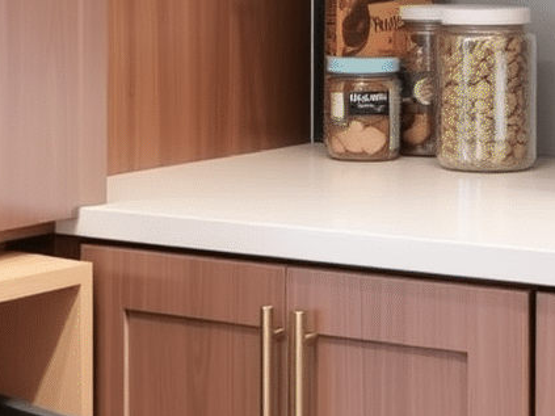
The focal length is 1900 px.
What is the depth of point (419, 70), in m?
2.650
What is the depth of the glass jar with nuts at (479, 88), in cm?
247.7
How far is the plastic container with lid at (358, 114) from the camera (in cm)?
260.2
